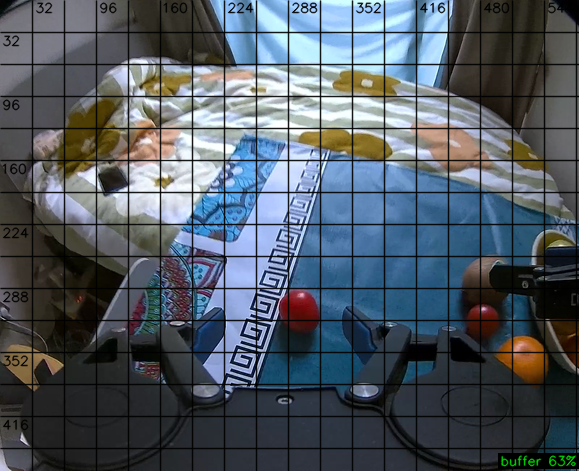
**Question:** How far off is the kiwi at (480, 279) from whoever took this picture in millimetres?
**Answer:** That's 203 millimeters.

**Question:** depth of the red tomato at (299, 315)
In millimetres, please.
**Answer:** Roughly 205 millimeters from the viewpoint.

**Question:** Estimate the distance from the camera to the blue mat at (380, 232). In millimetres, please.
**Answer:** That's 274 millimeters.

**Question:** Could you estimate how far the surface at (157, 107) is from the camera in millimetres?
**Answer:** Roughly 813 millimeters.

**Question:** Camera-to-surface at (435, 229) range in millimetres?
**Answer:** Close to 274 millimeters.

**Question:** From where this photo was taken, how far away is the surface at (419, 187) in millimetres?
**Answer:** The depth is 314 millimeters.

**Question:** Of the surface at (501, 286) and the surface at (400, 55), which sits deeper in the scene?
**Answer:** The surface at (400, 55) lies farther out.

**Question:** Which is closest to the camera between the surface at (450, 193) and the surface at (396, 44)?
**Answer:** Closer: the surface at (450, 193)

